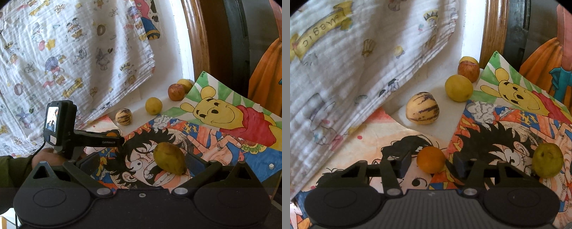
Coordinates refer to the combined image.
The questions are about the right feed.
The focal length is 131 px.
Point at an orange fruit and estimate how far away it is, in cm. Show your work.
Position in the image: (431, 159)
Edge pixels: (418, 153), (444, 166)
Apparent size = sqrt((444 - 418)**2 + (166 - 153)**2) = 29 px
Physical size ~ 3.5 cm
Depth = focal length * physical size / apparent size = 131 * 3.5 / 29 = 15.8 cm
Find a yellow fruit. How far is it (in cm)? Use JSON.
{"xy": [459, 88], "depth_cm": 24.6}
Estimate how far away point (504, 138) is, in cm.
19.8
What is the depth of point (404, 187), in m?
0.14
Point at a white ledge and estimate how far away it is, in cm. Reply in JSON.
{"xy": [443, 123], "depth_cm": 22.1}
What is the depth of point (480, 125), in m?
0.22
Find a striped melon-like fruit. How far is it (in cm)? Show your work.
Position in the image: (422, 110)
Edge pixels: (405, 108), (439, 108)
Apparent size = 439 - 405 = 34 px
Physical size ~ 5.2 cm
Depth = focal length * physical size / apparent size = 131 * 5.2 / 34 = 20.0 cm
